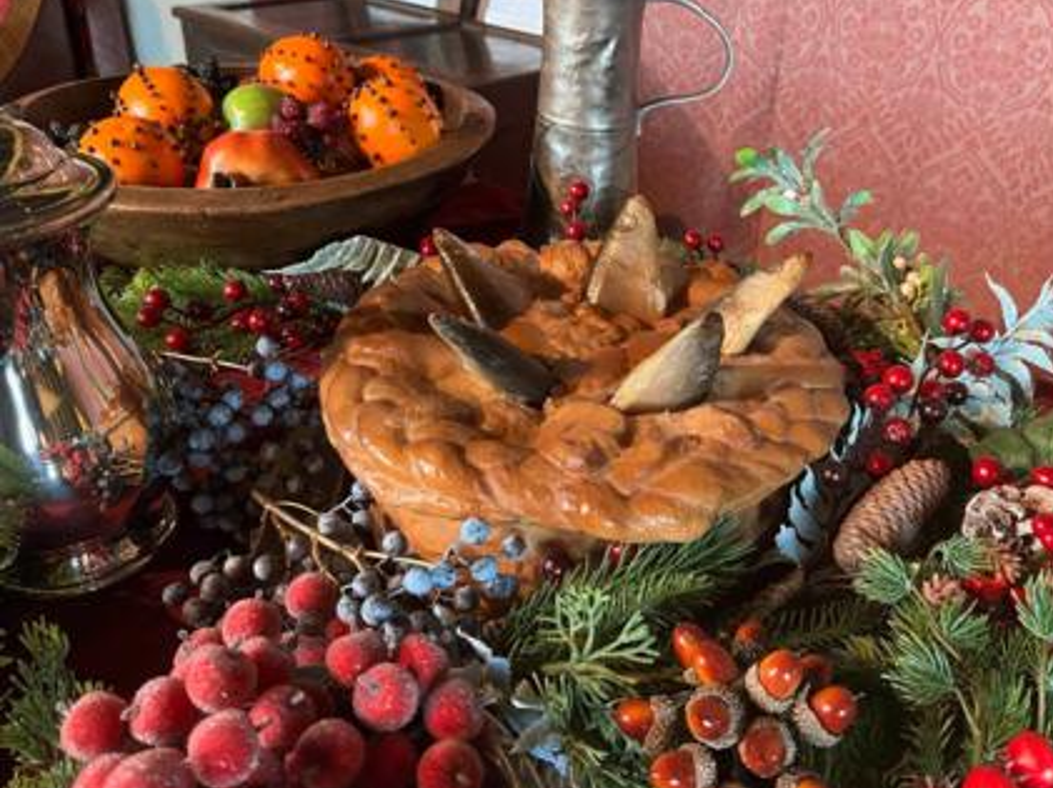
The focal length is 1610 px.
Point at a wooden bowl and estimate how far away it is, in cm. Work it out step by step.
Pixel: (271, 203)
Edge pixels: (26, 118), (461, 178)
Size in the image = sqrt((461 - 26)^2 + (178 - 118)^2) = 439 px
Actual size: about 29.8 cm
Distance = focal length * actual size / size in the image = 1610 * 29.8 / 439 = 109.3 cm
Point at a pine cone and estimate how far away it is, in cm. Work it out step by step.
Pixel: (891, 511)
Edge pixels: (836, 561), (946, 466)
Size in the image = sqrt((946 - 836)^2 + (561 - 466)^2) = 145 px
Actual size: about 8.2 cm
Distance = focal length * actual size / size in the image = 1610 * 8.2 / 145 = 91.0 cm
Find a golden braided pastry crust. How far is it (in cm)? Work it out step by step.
Pixel: (576, 429)
Edge pixels: (326, 404), (841, 424)
Size in the image = sqrt((841 - 326)^2 + (424 - 404)^2) = 515 px
Actual size: about 28.0 cm
Distance = focal length * actual size / size in the image = 1610 * 28.0 / 515 = 87.5 cm
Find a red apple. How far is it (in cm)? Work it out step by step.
Pixel: (253, 161)
Edge pixels: (201, 161), (306, 161)
Size in the image = 306 - 201 = 105 px
Actual size: about 7.3 cm
Distance = focal length * actual size / size in the image = 1610 * 7.3 / 105 = 111.9 cm
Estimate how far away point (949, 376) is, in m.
0.949
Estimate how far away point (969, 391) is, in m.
0.976
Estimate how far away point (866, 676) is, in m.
0.832
